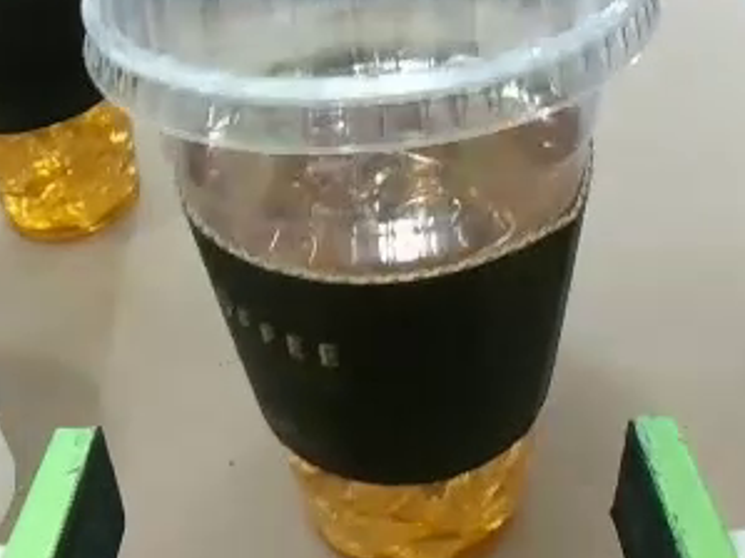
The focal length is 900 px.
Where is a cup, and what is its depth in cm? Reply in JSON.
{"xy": [374, 16], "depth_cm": 10.9}
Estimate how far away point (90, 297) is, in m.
0.300
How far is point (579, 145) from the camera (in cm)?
13.5
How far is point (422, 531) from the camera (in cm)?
19.3
